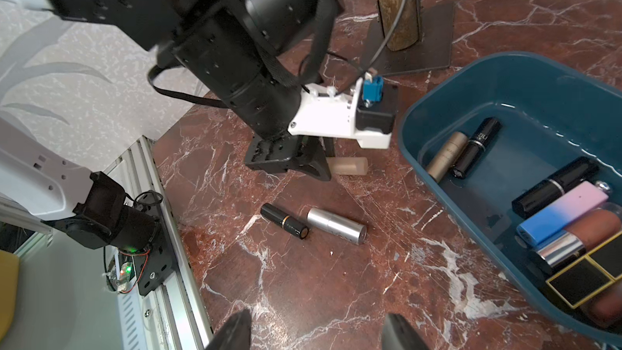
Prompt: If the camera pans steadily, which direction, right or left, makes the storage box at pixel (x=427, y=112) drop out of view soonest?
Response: left

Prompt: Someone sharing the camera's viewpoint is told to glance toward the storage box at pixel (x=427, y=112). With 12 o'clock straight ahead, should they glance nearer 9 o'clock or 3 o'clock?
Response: 3 o'clock

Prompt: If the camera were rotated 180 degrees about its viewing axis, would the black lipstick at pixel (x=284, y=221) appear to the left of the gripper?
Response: no

